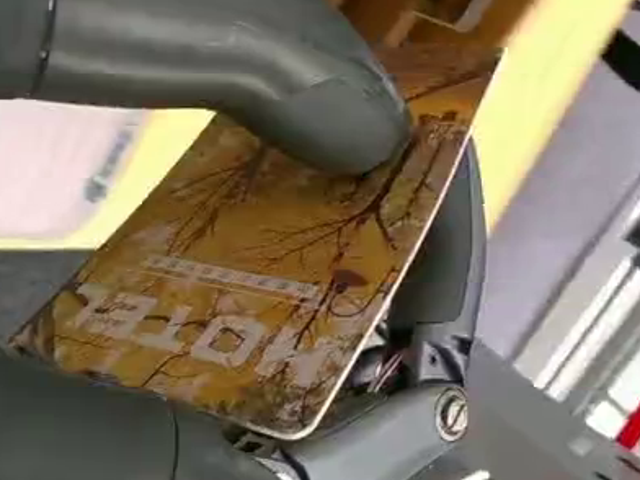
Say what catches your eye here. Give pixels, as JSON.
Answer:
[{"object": "card", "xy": [262, 270]}]

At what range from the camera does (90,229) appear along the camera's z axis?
33.4 cm

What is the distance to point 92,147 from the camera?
0.30 meters

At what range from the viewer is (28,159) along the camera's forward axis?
0.29 metres

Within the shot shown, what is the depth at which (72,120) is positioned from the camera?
289 millimetres

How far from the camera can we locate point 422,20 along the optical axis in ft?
0.77

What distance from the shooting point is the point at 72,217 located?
322mm

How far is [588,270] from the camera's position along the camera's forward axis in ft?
9.79
